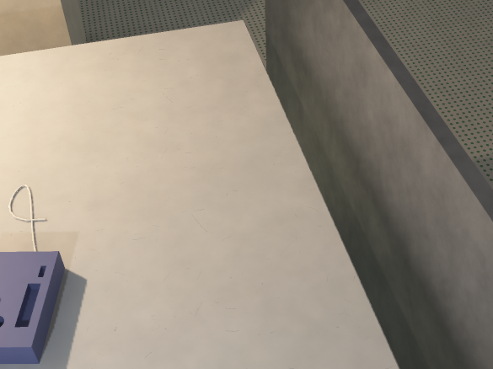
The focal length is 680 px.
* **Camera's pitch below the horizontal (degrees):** 43
